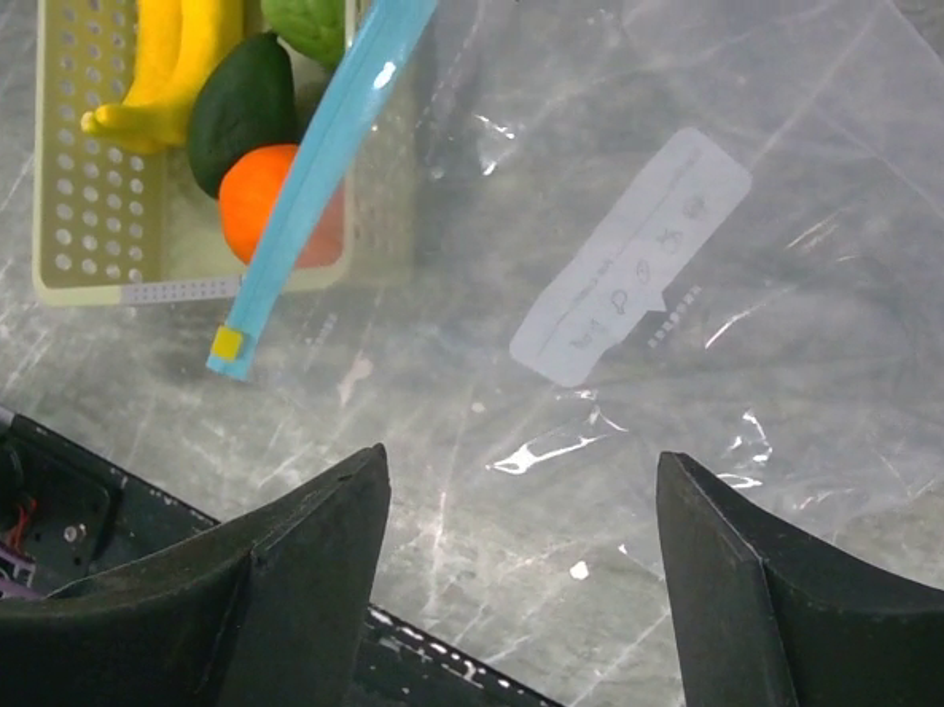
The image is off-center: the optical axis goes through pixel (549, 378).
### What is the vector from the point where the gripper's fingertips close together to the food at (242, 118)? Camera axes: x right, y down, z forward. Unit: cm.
(-16.7, -16.6, 23.8)

